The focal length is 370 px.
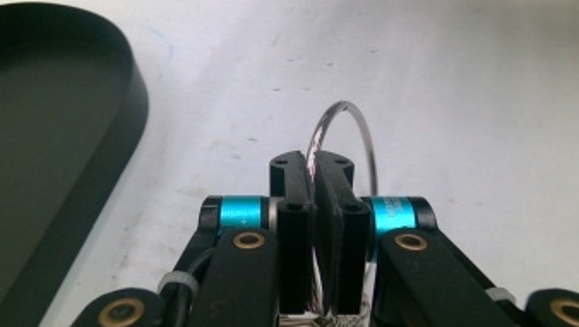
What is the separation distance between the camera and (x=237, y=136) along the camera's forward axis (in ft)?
0.723

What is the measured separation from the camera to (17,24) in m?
0.245

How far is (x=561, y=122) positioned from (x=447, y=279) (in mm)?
222

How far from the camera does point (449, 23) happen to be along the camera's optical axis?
0.283m

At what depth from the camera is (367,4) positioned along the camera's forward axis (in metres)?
0.293

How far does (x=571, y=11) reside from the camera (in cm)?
29.2

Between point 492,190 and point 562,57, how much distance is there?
0.431ft

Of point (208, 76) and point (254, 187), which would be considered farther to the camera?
point (208, 76)

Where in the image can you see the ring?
[358, 120]

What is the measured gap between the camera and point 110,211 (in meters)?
0.191

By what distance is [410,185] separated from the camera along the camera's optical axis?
0.204 meters

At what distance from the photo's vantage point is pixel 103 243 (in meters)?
0.181

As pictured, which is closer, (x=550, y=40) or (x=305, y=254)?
(x=305, y=254)

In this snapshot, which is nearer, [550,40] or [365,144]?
[365,144]

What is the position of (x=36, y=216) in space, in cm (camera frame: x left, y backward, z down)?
(13.3, -18.8, 2.8)

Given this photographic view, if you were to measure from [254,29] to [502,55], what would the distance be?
17.5 cm

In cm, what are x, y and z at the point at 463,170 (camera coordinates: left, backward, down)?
(-9.7, -21.0, 0.4)

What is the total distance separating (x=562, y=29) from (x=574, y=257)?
18.3 centimetres
